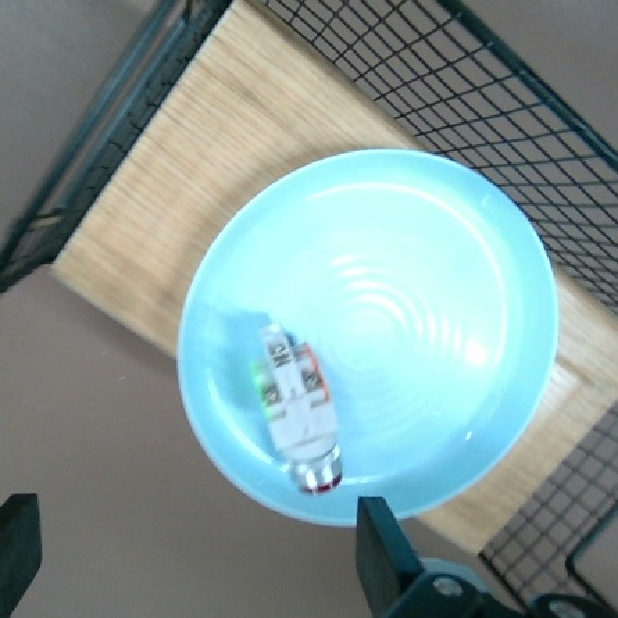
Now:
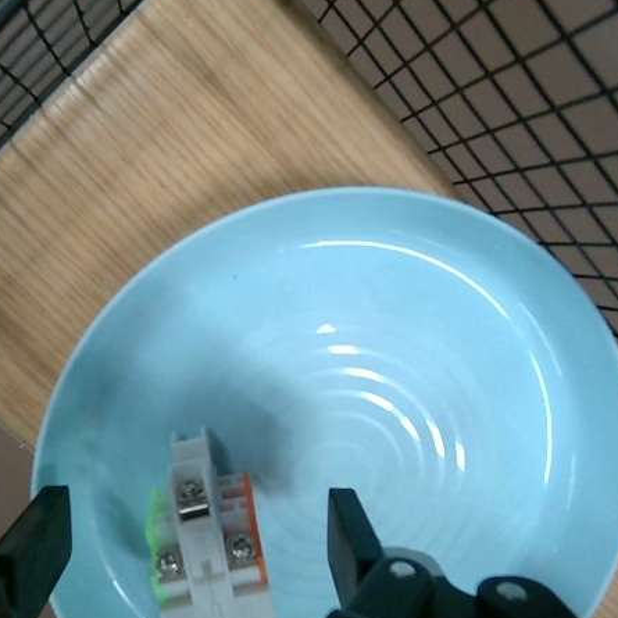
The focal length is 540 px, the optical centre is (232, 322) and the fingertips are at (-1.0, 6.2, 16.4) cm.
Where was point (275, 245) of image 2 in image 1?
[305, 196]
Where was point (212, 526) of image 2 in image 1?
[293, 368]
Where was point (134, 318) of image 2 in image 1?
[223, 259]
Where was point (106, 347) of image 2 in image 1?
[210, 278]
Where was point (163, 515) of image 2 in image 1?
[262, 370]
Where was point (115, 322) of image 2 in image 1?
[213, 263]
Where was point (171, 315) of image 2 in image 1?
[246, 253]
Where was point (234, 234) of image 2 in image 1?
[278, 194]
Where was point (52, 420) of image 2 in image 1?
[184, 330]
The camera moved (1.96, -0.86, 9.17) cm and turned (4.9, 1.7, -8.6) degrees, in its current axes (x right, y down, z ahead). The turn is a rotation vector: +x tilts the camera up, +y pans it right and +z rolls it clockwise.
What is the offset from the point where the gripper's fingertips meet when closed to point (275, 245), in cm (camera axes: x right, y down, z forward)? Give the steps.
Match in image 1: (305, 196)
Lens distortion: small
Corrected for the turn = (305, 196) rotated by (-4.9, -1.7, 8.6) degrees = (302, 255)
Parallax in x = 302 - 275 = 27 px
Pixels from centre = 302 - 232 = 70 px
Depth = (focal length * move right - pixels from centre * move ahead) / parallax = (540 * 1.96 - 70 * 9.17) / 27 = (1058.4 - 641.9) / 27 = 416.5 / 27 = 15.4 cm
Right of the camera = (x - centre x) * depth / focal length = (275 - 232) * 15.4 / 540 = 1.2 cm
Down from the camera = (y - centre y) * depth / focal length = (245 - 322) * 15.4 / 540 = -2.2 cm
From the fingertips = (right, down, depth) - fingertips = (1.2, -2.2, 15.4) - (-1.0, 6.2, 16.4) = (2.2, -8.4, -1.0) cm
Between the fingers? no
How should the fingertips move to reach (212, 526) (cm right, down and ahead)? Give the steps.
Match in image 1: (293, 368)
Lens distortion: small
Corrected for the turn = (293, 368) rotated by (-4.9, -1.7, 8.6) degrees = (266, 422)
Parallax in y = 422 - 526 = -104 px
Pixels from centre = 422 - 322 = 100 px
Depth = (focal length * move down - pixels from centre * move ahead) / parallax = (540 * (-0.86) - 100 * 9.17) / (-104) = (-464.4 - 917) / (-104) = -1381.4 / (-104) = 13.3 cm
Right of the camera = (x - centre x) * depth / focal length = (212 - 232) * 13.3 / 540 = -0.5 cm
Down from the camera = (y - centre y) * depth / focal length = (526 - 322) * 13.3 / 540 = 5.0 cm
From the fingertips = (right, down, depth) - fingertips = (-0.5, 5.0, 13.3) - (-1.0, 6.2, 16.4) = (0.5, -1.2, -3.1) cm
Between the fingers? maybe
